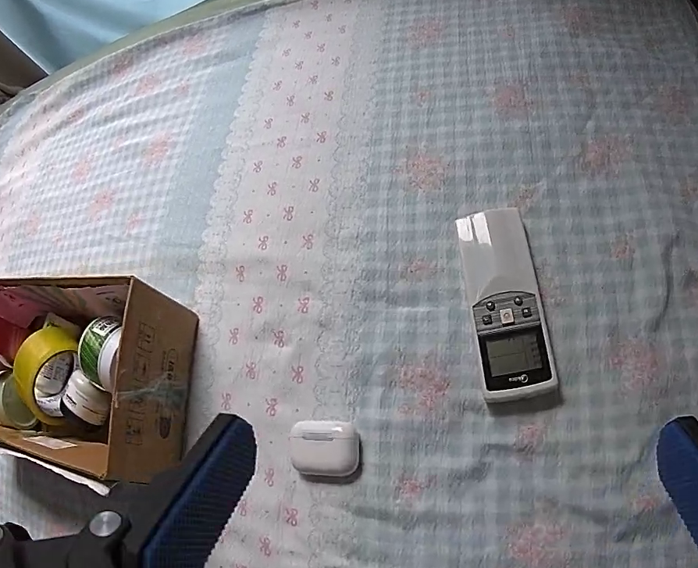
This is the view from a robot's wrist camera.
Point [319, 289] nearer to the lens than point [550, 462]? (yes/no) no
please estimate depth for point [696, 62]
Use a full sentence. Measured from the camera, point [696, 62] is 15.0 inches away.
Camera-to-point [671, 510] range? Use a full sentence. The estimated depth of point [671, 510] from the camera is 10.3 inches.
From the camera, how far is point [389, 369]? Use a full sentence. From the viewpoint of this photo, point [389, 369] is 15.1 inches away.
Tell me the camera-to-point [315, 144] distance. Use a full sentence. Point [315, 144] appears at a camera distance of 19.4 inches.
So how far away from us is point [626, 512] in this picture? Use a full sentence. In camera coordinates, point [626, 512] has a depth of 10.8 inches.
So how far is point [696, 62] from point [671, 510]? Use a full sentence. Taking depth into account, point [696, 62] and point [671, 510] are 18.0 inches apart.
